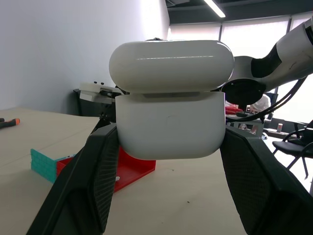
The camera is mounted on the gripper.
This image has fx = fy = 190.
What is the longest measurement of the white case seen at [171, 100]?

5.0 centimetres.

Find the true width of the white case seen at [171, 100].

2.8 centimetres.

